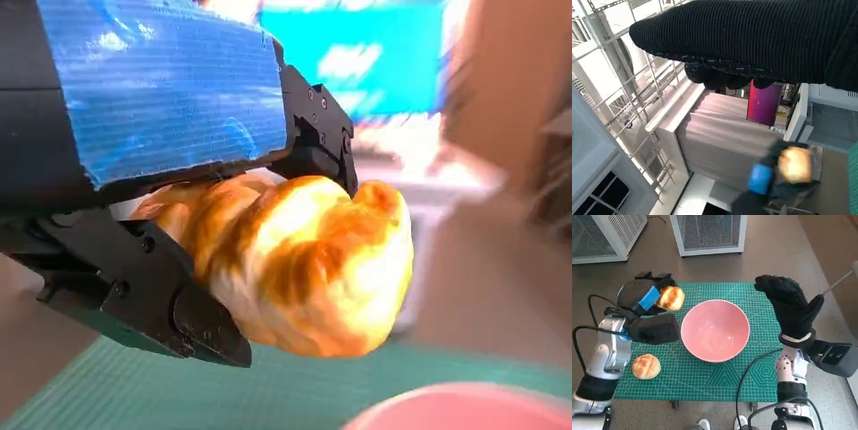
[INFO] which nearer the spot at (507, 278) vs the spot at (551, 73): The spot at (507, 278)
[INFO] the spot at (274, 366) distance to camera: 0.34 meters
[INFO] which nearer the spot at (203, 379) vs the spot at (487, 292): The spot at (203, 379)
[INFO] the spot at (520, 276) distance from lens: 2.00 meters
